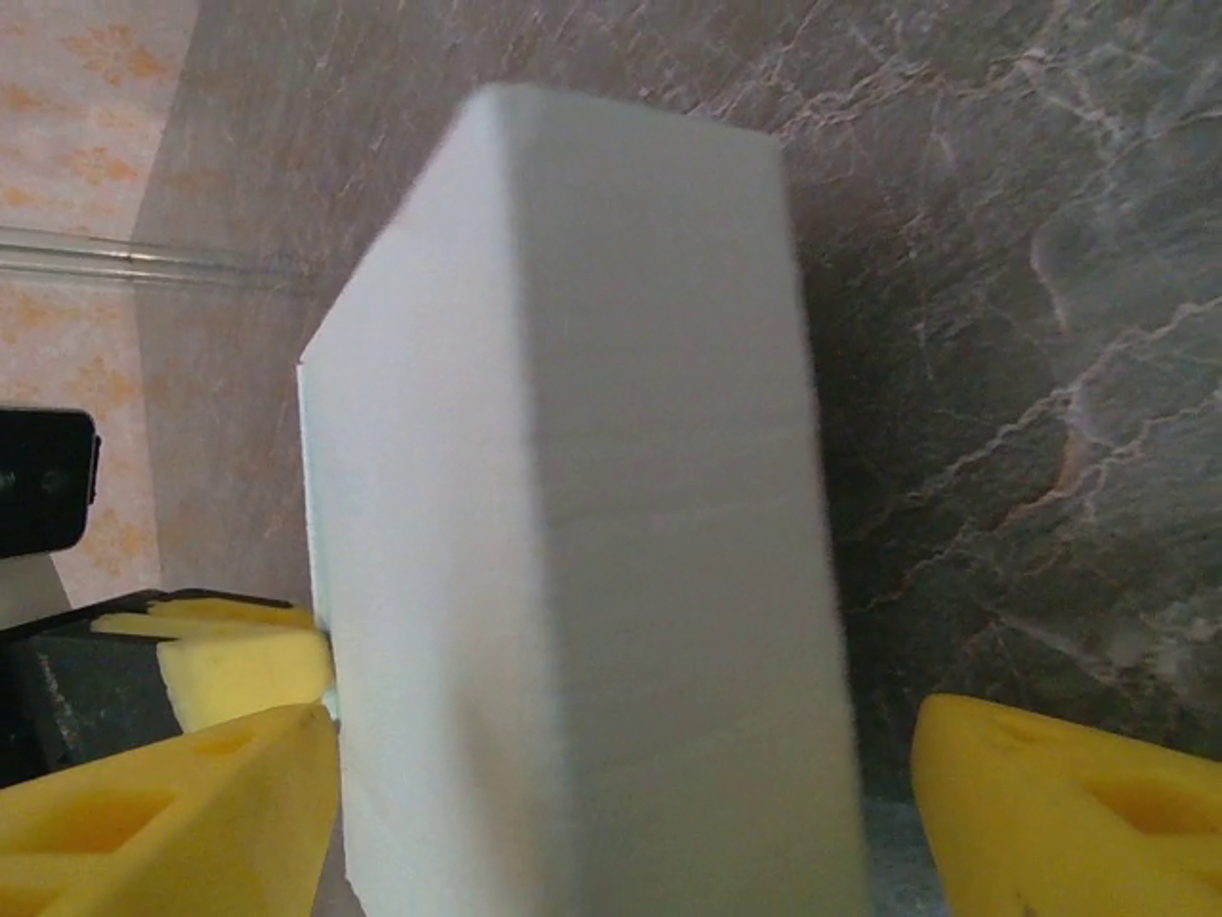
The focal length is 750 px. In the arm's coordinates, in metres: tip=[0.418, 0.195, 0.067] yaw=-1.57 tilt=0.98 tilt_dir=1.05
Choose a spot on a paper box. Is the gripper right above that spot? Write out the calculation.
Paper box: pixel (573, 535)
Where the gripper would land: (847, 661)
Gap right in the picture ≈ 0.015 m (as if seen from straight overhead; perspective puts the point's pixel left of the landing spot)
Gap up in the picture ≈ 0.028 m
Picture right, in the arm's axes = (cos(yaw), sin(yaw)) = (cos(-1.57), sin(-1.57)) = (0.001, -1.000)
Picture up, in the arm's axes = (-sin(yaw), cos(yaw)) = (1.000, 0.001)
Move = gap right × picture right + gap up × picture up = 0.015 × (0.001, -1.000) + 0.028 × (1.000, 0.001) = (0.028, -0.015) m
New position = tip + move = (0.418, 0.195) + (0.028, -0.015) = (0.446, 0.180) m
Length of the move = √(0.028² + (-0.015)²) = 0.032 m
Lined up (within 0.02 m)? 0.032 ≥ 0.02, so no
